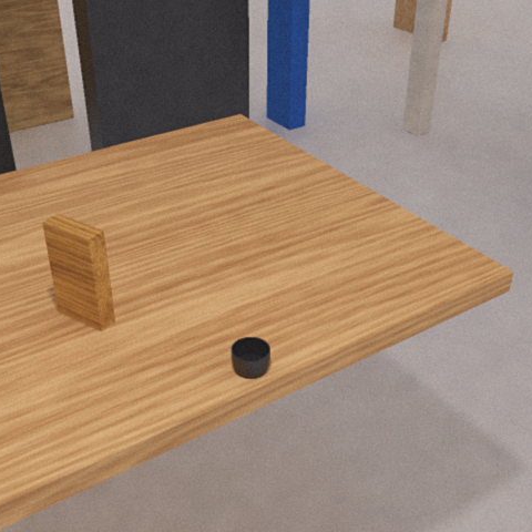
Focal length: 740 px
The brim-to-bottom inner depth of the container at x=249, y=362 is 1.9 centimeters.
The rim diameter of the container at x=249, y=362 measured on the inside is 3.5 centimeters.
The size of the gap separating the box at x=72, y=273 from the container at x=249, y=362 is 13.8 centimeters.
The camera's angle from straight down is 57°.
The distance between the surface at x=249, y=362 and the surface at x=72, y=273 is 20.0 centimeters.
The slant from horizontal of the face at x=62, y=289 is 90°.
